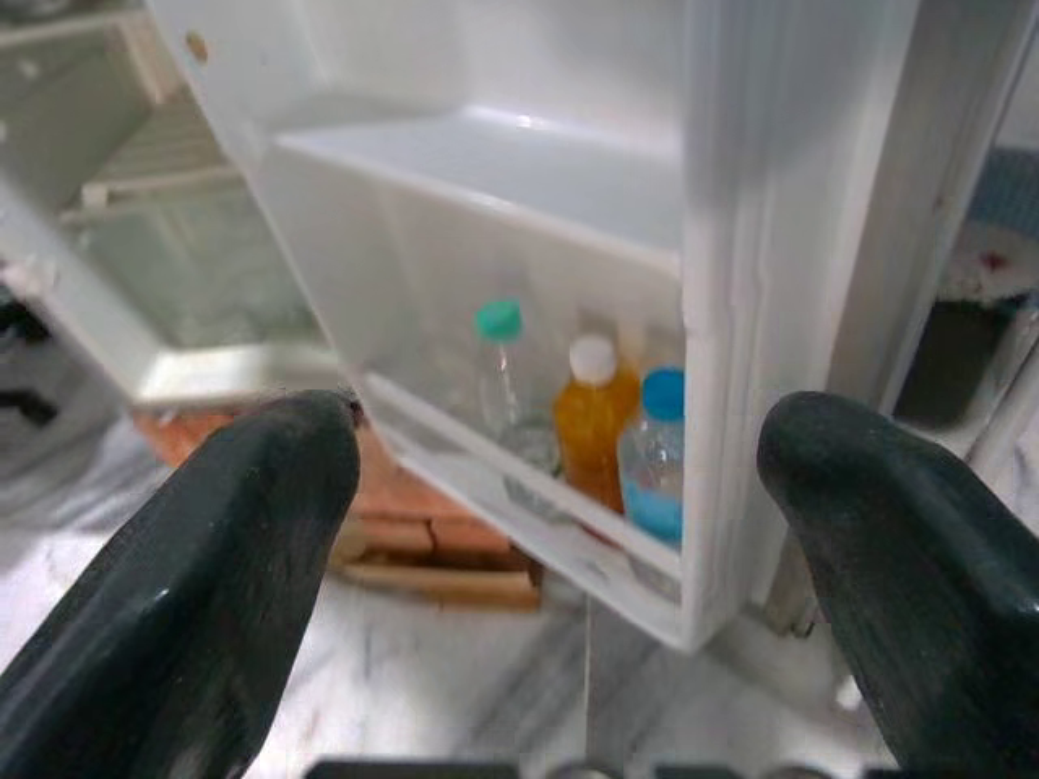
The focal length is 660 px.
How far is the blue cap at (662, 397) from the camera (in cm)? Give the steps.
Actual size ≈ 3.0 cm
Edge pixels: (662, 369), (662, 421)
Size in pixels = 421 − 369 = 52 px
Distance from the camera = focal length × actual size / size in pixels = 660 × 3.0 / 52 = 38.1 cm
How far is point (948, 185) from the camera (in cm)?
24.8
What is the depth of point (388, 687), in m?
0.811
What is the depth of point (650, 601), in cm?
47.1
